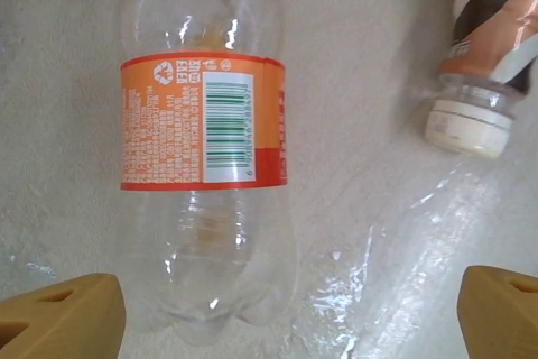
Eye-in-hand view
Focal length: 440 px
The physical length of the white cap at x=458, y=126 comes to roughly 0.032 m.
